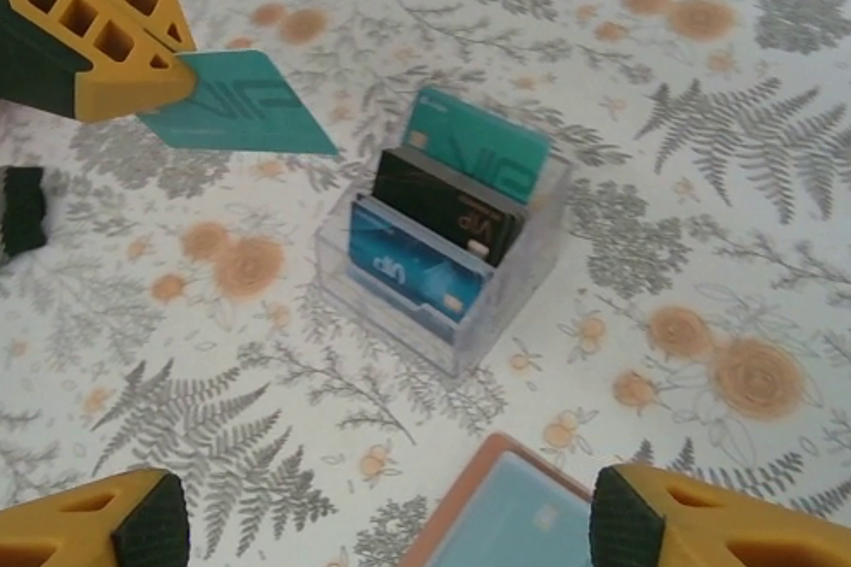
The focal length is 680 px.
What's the gripper-frame vertical offset between the gripper's line and the teal card at (238, 109) (cm)?
1.2 centimeters up.
Fingertips to the card stand at (502, 304): how far (cm)?
26.5 centimeters.
How far left/right must the TCP travel to sit in line with the teal card at (238, 109) (cm)?
5.2 centimeters to the left.
Report the distance the teal card at (238, 109) lies ahead of the fingertips along the gripper's heading. (Unit: cm)
16.6 centimeters.
